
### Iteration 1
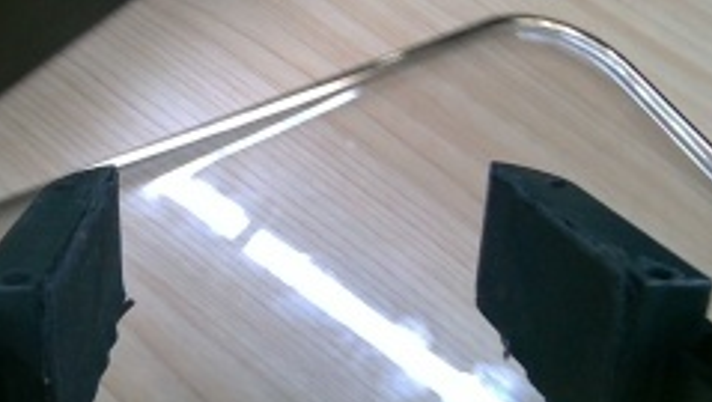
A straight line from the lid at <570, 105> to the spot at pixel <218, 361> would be 150 mm long.

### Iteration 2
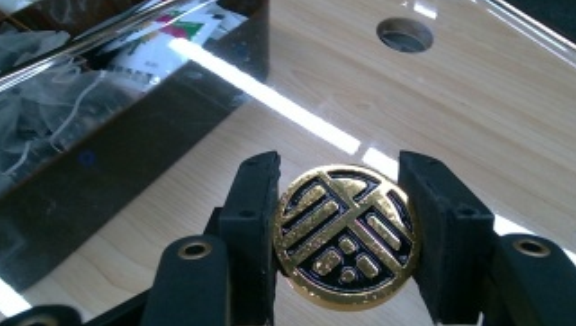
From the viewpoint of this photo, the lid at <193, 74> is 220 mm away.
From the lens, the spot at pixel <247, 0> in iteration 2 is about 291 mm away.
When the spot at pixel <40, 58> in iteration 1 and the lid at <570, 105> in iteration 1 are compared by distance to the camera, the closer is the spot at pixel <40, 58> in iteration 1.
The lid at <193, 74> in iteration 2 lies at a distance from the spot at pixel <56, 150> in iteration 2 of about 78 mm.
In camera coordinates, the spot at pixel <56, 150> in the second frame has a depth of 196 mm.
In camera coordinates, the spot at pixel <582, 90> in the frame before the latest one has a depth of 240 mm.
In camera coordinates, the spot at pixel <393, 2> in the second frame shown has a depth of 363 mm.
